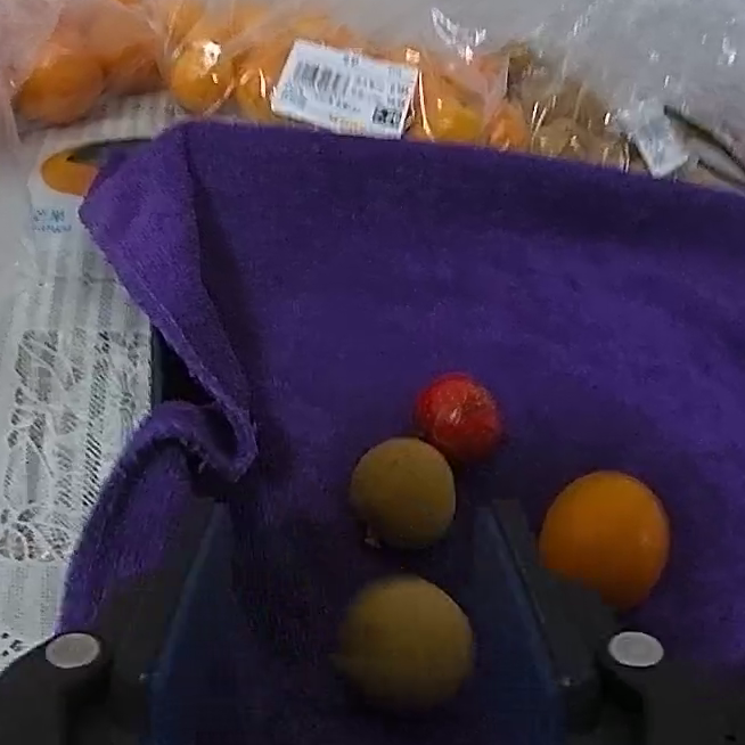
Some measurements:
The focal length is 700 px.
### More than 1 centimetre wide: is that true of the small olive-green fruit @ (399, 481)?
yes

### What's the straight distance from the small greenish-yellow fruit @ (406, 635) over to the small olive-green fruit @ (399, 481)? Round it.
approx. 4 centimetres

